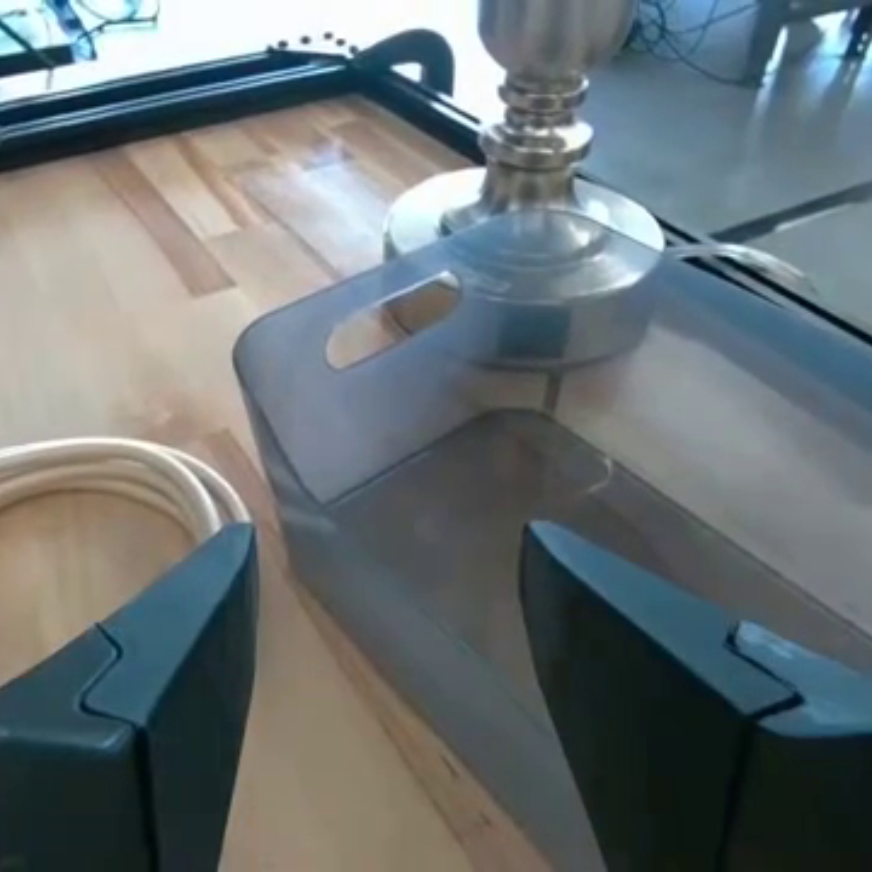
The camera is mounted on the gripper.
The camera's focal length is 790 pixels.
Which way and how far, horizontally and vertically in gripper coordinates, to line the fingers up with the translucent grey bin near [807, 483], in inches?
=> right: 6.4 and down: 2.4
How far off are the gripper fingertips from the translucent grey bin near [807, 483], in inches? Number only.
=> 9.5
